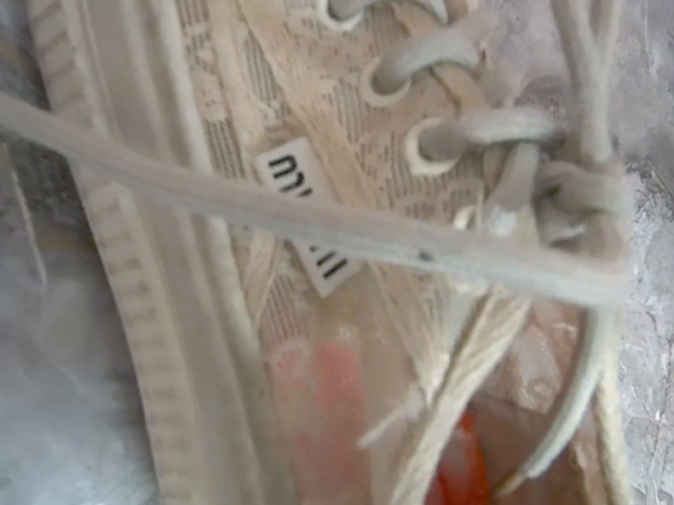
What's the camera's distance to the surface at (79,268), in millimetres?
Roughly 129 millimetres
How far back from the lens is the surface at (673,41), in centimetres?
Roughly 32.2 centimetres
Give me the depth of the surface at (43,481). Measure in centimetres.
Roughly 12.6 centimetres
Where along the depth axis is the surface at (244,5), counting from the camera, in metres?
Roughly 0.121 metres
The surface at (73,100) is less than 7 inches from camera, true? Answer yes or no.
Yes
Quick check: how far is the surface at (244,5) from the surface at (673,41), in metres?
Roughly 0.306 metres
